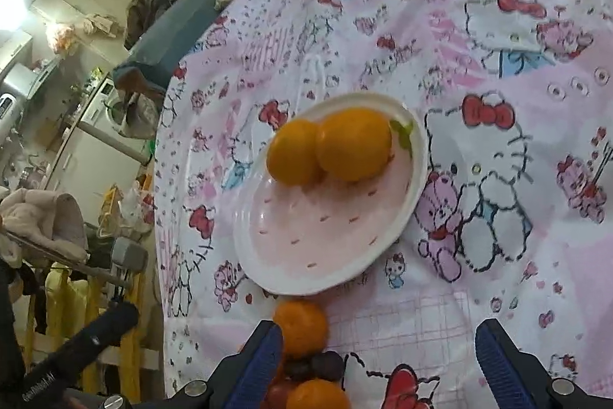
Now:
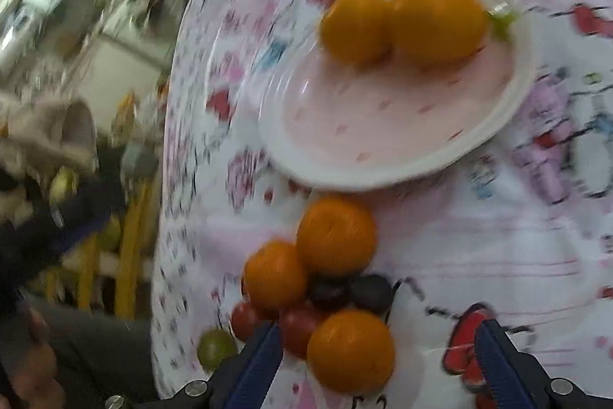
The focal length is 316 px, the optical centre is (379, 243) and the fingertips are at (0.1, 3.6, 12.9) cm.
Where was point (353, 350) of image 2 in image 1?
[319, 403]
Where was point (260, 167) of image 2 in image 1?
[239, 275]
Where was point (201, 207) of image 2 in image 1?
[197, 311]
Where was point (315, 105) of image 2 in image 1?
[273, 222]
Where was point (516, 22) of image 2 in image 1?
[414, 130]
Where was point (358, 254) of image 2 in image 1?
[316, 339]
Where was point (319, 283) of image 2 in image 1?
[292, 363]
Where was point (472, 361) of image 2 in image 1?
[400, 405]
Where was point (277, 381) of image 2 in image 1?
out of view
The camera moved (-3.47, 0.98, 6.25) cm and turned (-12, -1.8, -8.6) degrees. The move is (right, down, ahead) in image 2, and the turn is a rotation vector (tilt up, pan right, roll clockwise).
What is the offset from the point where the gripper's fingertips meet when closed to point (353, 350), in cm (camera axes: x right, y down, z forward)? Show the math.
Match in image 1: (319, 403)
Lens distortion: too large to triangulate
Depth ≈ 13.3 cm
Right of the camera ≈ -1.1 cm
Down from the camera ≈ 4.7 cm
From the fingertips = (right, down, depth) - fingertips = (-1.1, 4.7, 13.3) - (0.1, 3.6, 12.9) = (-1.2, 1.1, 0.4) cm
If I closed now, would that point be between the fingertips? maybe
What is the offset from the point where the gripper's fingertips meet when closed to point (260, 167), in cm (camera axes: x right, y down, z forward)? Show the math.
Match in image 1: (239, 275)
Lens distortion: too large to triangulate
Depth ≈ 23.0 cm
Right of the camera ≈ -9.3 cm
Down from the camera ≈ -5.9 cm
From the fingertips = (right, down, depth) - fingertips = (-9.3, -5.9, 23.0) - (0.1, 3.6, 12.9) = (-9.4, -9.5, 10.1) cm
If I closed now, would that point be between the fingertips? no
